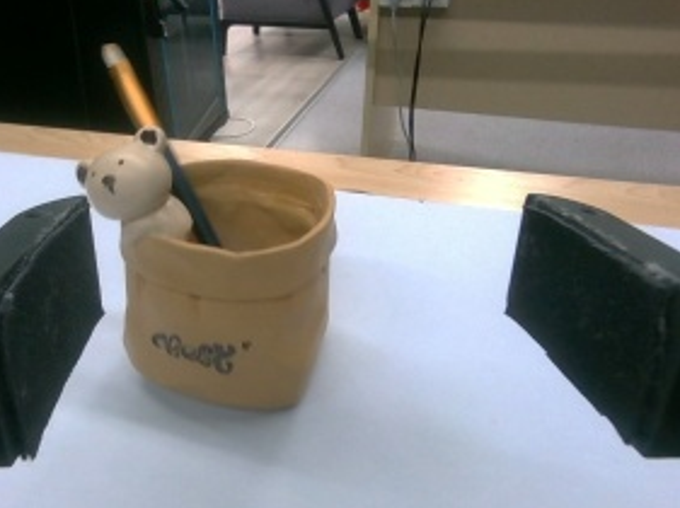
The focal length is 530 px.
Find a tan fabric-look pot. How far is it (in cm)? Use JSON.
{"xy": [228, 306], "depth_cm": 17.4}
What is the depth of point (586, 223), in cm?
8.7
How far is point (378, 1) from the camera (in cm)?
135.6
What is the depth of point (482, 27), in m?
1.31
